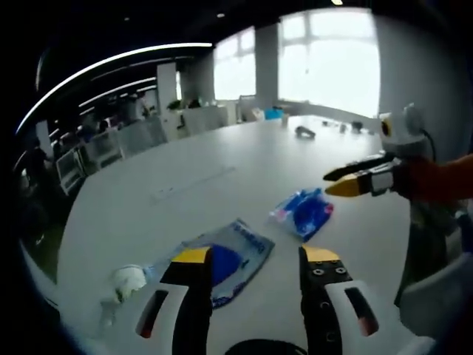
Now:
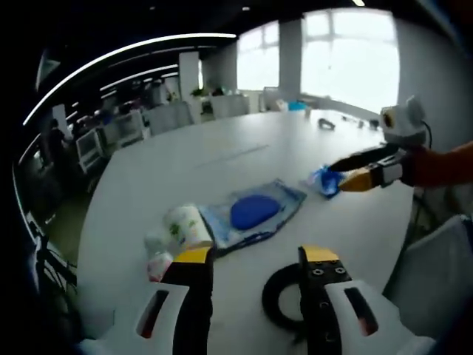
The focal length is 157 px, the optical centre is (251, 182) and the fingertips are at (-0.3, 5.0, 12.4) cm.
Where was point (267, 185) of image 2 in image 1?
[225, 228]
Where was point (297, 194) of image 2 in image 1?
[262, 242]
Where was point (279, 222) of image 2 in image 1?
[238, 284]
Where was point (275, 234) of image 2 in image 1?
[234, 298]
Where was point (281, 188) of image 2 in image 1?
[242, 235]
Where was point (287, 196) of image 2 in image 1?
[249, 245]
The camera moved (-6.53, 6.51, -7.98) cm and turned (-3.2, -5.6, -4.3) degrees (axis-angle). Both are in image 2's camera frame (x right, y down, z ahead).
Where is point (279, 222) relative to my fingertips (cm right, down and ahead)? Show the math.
In image 1: (238, 284)
Lens distortion: too large to triangulate
Depth: about 29.2 cm
Right of the camera: about 5.5 cm
Down from the camera: about 7.8 cm
From the fingertips = (right, down, depth) - fingertips = (5.5, 7.8, 29.2) - (-0.3, 5.0, 12.4) = (5.8, 2.8, 16.8) cm
Is that point where the fingertips would close? no
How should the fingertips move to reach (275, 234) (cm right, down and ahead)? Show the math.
In image 1: (234, 298)
Lens distortion: too large to triangulate
Depth: about 28.1 cm
Right of the camera: about 4.5 cm
Down from the camera: about 9.7 cm
From the fingertips = (right, down, depth) - fingertips = (4.5, 9.7, 28.1) - (-0.3, 5.0, 12.4) = (4.8, 4.7, 15.7) cm
Is that point where the fingertips would close? no
